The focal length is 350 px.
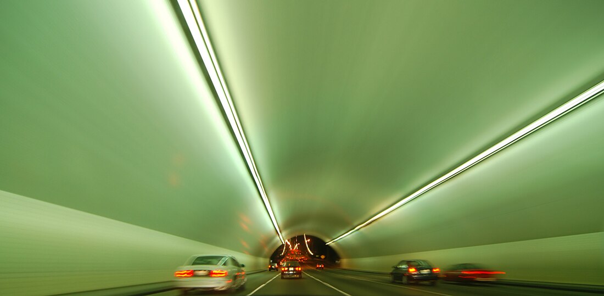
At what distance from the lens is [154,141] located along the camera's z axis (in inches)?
416

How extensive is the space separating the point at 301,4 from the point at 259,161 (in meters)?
11.8

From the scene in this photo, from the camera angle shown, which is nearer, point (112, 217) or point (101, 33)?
point (101, 33)

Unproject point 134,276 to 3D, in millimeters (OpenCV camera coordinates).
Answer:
(-6435, 4945, 13555)

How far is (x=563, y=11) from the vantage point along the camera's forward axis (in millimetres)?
8102

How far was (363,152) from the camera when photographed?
707 inches

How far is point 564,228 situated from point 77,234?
724 inches

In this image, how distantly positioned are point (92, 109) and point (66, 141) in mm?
913

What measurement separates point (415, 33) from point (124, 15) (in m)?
6.68

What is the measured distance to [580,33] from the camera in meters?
8.67

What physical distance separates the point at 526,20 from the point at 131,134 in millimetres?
10338

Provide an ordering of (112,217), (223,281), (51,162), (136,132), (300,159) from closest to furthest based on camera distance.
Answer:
(51,162), (136,132), (112,217), (223,281), (300,159)

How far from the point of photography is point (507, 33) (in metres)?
8.83

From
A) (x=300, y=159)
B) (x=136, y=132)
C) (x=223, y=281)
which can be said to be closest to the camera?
(x=136, y=132)

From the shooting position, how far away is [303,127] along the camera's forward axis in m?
15.1

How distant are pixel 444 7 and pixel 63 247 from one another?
11.2m

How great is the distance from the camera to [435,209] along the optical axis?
2270 centimetres

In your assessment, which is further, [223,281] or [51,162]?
[223,281]

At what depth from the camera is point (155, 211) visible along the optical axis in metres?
13.8

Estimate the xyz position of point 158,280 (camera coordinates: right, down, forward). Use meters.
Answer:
(-6.50, 6.04, 16.00)

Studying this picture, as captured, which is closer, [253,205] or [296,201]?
[253,205]

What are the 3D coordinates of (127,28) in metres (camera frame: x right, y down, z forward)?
(-3.55, -2.43, 7.16)

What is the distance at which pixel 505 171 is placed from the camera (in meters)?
15.3
